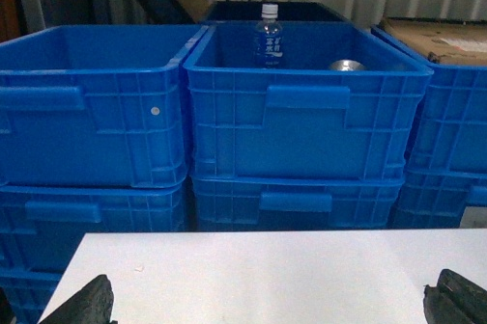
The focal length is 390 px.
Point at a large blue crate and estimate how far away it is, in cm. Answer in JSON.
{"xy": [303, 120], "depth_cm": 51.7}
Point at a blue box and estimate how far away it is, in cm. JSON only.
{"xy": [35, 226], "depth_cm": 56.0}
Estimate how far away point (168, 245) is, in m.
0.517
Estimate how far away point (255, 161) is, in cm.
55.3
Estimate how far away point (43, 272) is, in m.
0.614
